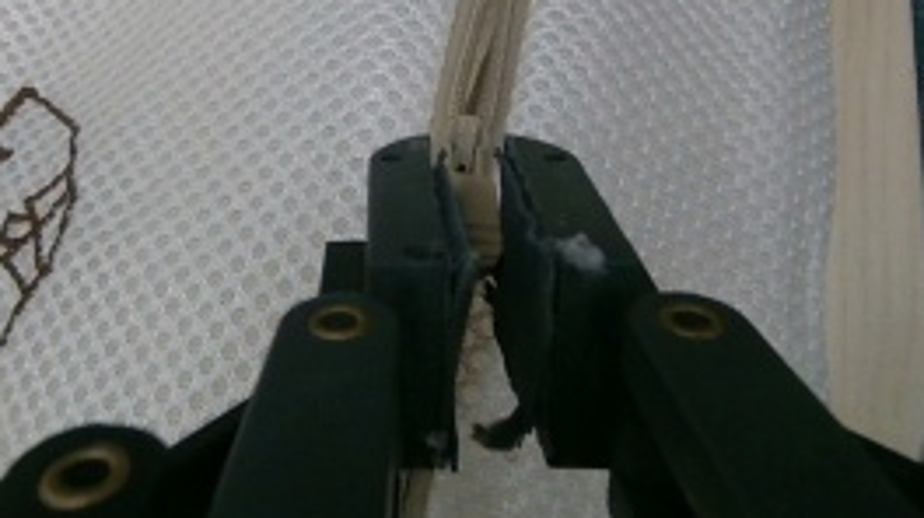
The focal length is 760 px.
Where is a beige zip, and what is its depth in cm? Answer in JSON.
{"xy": [474, 85], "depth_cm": 13.9}
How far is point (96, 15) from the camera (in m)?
0.167
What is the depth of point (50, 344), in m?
0.142
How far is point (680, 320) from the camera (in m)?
0.071
